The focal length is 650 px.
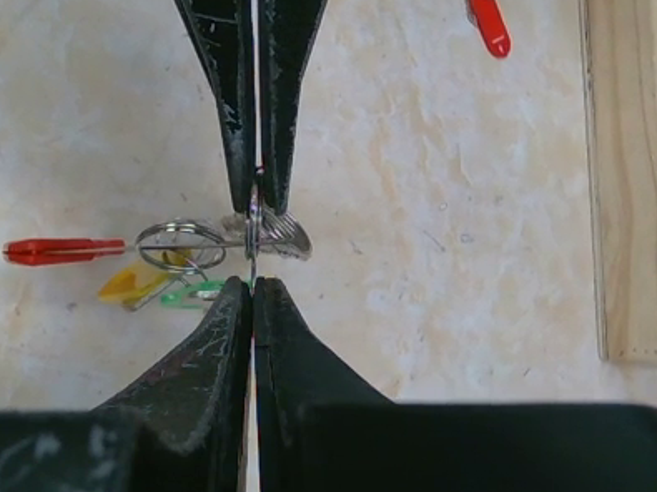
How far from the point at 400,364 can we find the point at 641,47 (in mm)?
271

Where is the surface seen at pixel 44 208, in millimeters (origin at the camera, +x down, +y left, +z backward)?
(-16, 119, -263)

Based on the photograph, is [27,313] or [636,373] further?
[636,373]

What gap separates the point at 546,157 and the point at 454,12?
114 mm

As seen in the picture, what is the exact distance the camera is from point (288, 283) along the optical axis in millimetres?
325

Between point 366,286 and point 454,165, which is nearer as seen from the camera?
point 366,286

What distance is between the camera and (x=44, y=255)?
0.808 feet

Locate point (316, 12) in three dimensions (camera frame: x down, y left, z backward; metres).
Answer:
(-0.045, 0.002, -0.124)

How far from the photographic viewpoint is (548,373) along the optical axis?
422mm

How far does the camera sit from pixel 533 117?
43.9 centimetres

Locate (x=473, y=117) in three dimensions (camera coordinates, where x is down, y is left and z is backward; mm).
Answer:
(-80, -89, -408)

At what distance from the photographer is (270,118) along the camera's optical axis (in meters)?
0.140

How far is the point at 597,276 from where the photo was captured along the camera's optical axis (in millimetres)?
454

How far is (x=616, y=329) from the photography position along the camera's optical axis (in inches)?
17.36

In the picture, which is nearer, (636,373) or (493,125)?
(493,125)

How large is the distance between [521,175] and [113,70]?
264 mm

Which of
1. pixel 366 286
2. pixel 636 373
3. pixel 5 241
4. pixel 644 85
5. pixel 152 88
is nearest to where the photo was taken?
pixel 5 241

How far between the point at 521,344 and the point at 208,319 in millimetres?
330

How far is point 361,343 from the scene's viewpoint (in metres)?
0.346

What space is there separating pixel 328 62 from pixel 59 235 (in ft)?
0.562

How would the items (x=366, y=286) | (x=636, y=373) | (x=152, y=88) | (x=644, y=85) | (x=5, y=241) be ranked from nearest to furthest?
1. (x=5, y=241)
2. (x=152, y=88)
3. (x=366, y=286)
4. (x=644, y=85)
5. (x=636, y=373)

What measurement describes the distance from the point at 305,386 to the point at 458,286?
311mm

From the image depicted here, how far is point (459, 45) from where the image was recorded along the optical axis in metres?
0.408
